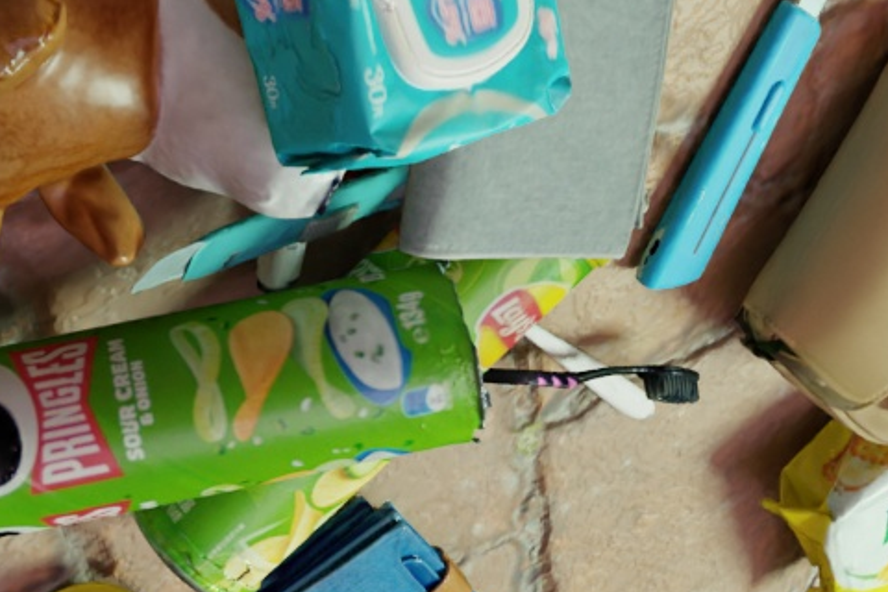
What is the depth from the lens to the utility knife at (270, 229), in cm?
62.4
